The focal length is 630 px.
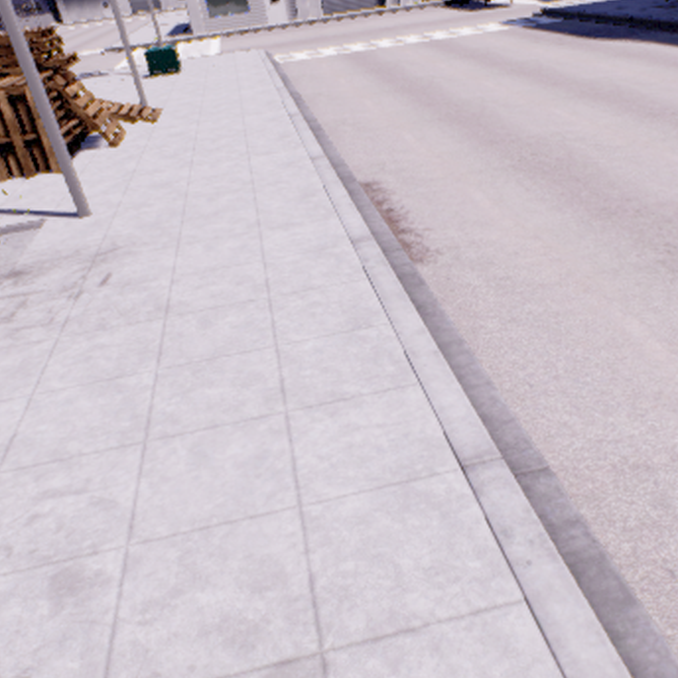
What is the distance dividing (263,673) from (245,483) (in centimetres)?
167

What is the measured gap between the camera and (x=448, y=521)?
4.24m

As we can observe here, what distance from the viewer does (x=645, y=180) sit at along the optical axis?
34.3 ft

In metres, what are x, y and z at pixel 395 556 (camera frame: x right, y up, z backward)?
(0.38, -1.45, -4.04)

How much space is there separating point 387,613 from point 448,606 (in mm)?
373

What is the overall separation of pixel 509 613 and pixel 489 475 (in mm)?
1176

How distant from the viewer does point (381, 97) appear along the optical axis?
20.1m

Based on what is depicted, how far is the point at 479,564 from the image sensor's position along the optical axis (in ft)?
12.7

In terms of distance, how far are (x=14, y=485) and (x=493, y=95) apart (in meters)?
16.7

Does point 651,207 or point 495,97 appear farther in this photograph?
point 495,97

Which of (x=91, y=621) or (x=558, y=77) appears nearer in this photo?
(x=91, y=621)

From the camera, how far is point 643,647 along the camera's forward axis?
3.39 metres

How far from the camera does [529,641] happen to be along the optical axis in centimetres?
335

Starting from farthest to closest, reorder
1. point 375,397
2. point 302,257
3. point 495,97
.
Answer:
point 495,97, point 302,257, point 375,397

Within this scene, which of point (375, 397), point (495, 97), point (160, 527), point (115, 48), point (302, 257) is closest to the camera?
point (160, 527)

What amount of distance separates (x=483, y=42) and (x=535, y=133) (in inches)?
661

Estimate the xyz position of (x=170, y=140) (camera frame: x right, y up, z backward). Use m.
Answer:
(-4.23, 4.97, -17.04)

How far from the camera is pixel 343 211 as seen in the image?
10235 mm

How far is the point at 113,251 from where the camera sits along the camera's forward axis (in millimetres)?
10173

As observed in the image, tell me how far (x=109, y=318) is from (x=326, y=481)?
441 cm

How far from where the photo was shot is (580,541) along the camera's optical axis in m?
4.13

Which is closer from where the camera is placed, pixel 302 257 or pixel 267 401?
pixel 267 401

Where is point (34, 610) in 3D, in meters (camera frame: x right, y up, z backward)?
(-1.99, -1.79, -4.15)
